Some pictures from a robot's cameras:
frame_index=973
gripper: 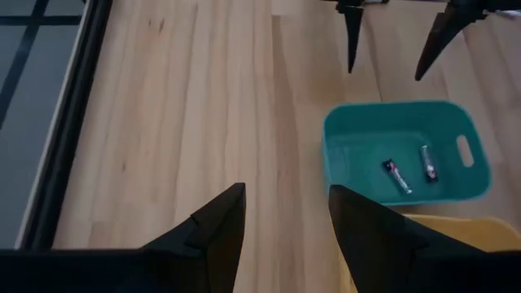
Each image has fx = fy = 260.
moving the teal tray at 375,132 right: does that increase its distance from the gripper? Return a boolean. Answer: True
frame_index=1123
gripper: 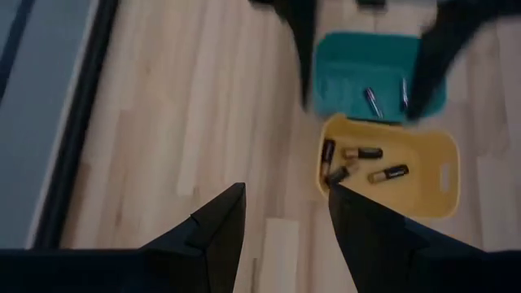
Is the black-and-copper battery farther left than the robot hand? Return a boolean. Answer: False
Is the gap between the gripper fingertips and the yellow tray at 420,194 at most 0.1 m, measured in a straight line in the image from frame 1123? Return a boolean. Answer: False
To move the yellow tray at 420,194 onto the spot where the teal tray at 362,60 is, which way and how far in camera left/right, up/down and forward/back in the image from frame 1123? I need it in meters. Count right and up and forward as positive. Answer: -0.056, 0.179, 0.042
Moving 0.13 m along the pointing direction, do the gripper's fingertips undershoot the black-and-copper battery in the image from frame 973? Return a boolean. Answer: True
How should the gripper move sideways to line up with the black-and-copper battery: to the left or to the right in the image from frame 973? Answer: right
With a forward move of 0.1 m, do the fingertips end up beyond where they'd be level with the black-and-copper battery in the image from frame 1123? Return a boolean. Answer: False
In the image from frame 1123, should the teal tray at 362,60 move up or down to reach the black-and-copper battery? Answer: down
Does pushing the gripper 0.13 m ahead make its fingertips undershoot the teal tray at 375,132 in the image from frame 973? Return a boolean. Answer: True
